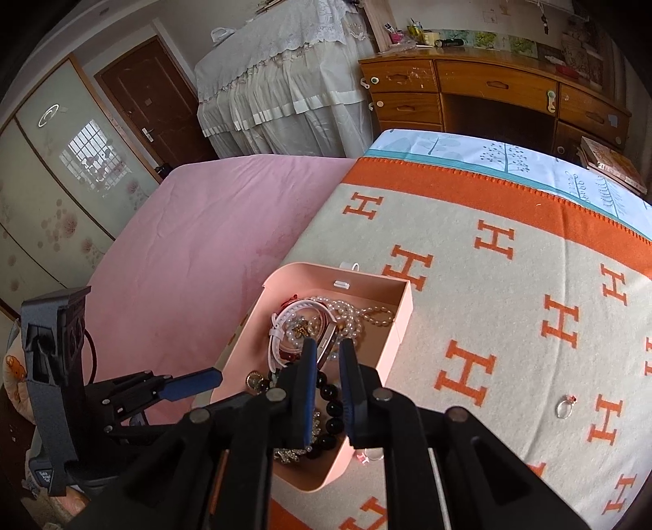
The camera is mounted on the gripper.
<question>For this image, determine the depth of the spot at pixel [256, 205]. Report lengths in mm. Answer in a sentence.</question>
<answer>The camera sees the spot at pixel [256, 205] at a depth of 656 millimetres.</answer>
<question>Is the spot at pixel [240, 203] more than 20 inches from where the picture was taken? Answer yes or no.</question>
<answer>yes</answer>
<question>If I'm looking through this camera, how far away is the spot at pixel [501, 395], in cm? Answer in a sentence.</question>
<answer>The camera is separated from the spot at pixel [501, 395] by 14.9 centimetres.</answer>
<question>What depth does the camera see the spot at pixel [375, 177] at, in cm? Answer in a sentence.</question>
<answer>The spot at pixel [375, 177] is at a depth of 34.1 centimetres.</answer>
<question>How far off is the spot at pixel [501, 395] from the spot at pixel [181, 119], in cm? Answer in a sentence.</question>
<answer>The distance separating the spot at pixel [181, 119] and the spot at pixel [501, 395] is roughly 338.8 centimetres.</answer>
